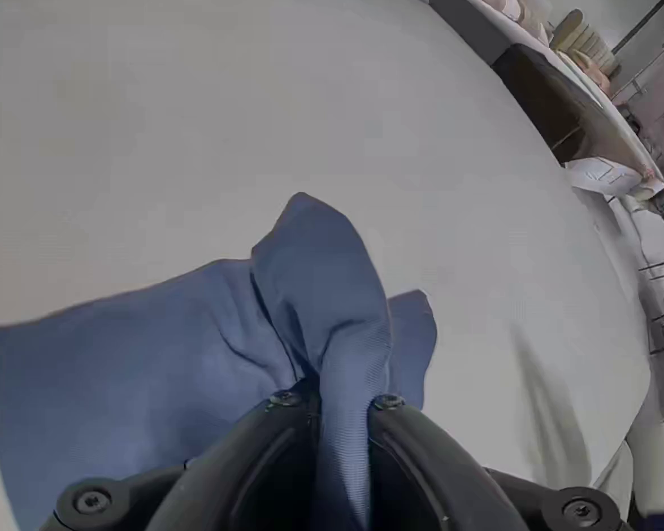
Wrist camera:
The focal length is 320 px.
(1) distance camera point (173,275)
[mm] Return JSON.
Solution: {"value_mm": 171}
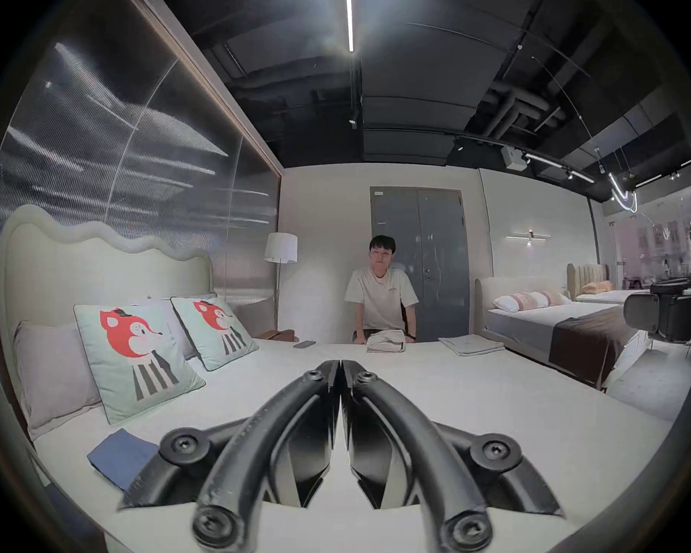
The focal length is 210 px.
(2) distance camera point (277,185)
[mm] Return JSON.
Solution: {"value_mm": 2946}
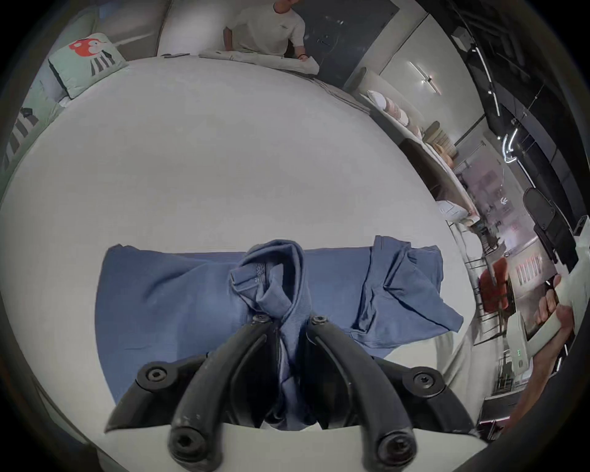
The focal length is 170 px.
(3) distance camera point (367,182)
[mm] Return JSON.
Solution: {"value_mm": 323}
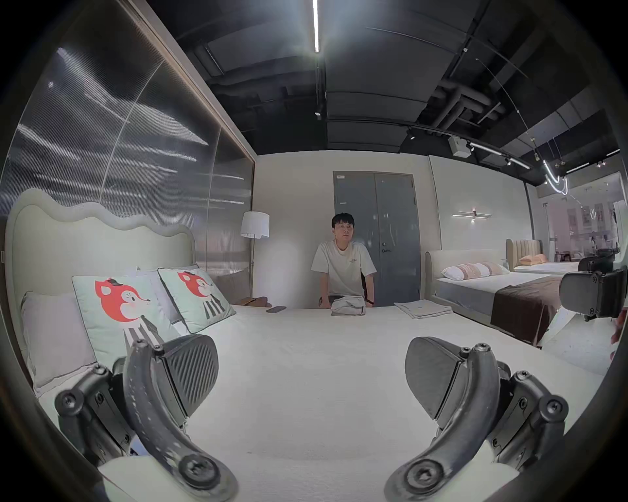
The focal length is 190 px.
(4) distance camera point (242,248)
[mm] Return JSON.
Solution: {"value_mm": 2574}
